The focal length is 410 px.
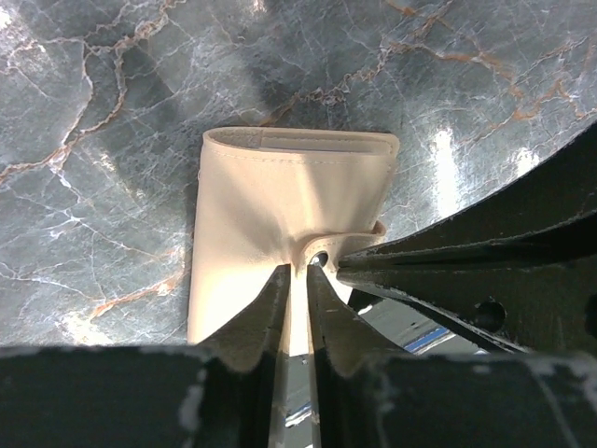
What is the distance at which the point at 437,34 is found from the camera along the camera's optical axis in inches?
5.69

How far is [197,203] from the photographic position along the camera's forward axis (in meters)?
0.151

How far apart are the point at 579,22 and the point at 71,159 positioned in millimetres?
200

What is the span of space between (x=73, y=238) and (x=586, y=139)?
15.2 centimetres

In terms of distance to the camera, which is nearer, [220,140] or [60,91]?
[60,91]

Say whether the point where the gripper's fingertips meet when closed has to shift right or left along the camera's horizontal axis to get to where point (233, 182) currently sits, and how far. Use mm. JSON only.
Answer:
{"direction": "left", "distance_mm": 23}

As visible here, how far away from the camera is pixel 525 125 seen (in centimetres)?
18.7

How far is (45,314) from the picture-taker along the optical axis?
0.156 meters

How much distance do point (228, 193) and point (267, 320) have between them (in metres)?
0.062

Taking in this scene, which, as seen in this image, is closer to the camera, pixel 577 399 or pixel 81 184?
pixel 577 399

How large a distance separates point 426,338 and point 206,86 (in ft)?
0.699

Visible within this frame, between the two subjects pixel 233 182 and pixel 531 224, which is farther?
pixel 233 182

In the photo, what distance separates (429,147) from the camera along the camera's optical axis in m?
0.174

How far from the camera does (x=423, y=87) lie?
0.509ft

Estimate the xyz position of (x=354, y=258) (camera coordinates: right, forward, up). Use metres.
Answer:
(0.022, 0.158, -0.013)

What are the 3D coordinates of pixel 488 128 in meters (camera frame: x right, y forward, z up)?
(0.085, 0.180, 0.043)

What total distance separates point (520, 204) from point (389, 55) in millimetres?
74

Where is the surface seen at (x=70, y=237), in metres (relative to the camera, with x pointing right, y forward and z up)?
(-0.079, 0.141, -0.005)

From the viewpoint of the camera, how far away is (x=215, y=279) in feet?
0.538

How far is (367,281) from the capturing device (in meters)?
0.148

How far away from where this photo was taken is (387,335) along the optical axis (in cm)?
24.9

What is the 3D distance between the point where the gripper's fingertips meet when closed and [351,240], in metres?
0.029

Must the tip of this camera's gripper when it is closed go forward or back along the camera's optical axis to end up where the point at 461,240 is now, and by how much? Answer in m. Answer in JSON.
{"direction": "back", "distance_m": 0.035}

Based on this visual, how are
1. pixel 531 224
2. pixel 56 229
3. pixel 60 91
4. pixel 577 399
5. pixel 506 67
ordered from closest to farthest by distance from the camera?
pixel 577 399
pixel 531 224
pixel 60 91
pixel 56 229
pixel 506 67

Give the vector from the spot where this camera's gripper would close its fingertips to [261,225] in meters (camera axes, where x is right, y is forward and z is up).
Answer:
(-0.014, 0.003, 0.018)

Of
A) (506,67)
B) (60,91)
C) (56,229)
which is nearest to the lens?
(60,91)

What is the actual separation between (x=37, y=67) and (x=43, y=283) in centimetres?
7.8
